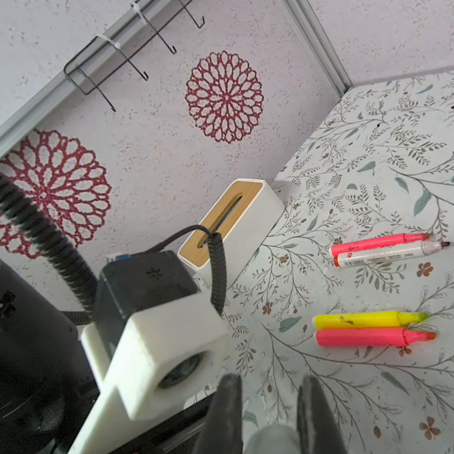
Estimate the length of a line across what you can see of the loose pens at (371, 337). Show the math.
Real size ≈ 11.5 cm
Endpoints: (316, 337), (435, 337)
Apparent size = 435 - 316 = 119 px
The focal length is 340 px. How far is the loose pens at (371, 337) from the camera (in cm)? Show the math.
Distance from the camera = focal length × real size / apparent size = 340 × 11.5 / 119 = 32.9 cm
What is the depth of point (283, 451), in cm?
6.7
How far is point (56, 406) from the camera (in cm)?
16.7
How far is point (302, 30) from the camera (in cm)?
75.1
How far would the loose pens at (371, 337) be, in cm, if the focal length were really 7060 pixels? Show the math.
Distance from the camera = focal length × real size / apparent size = 7060 × 11.5 / 119 = 682.3 cm
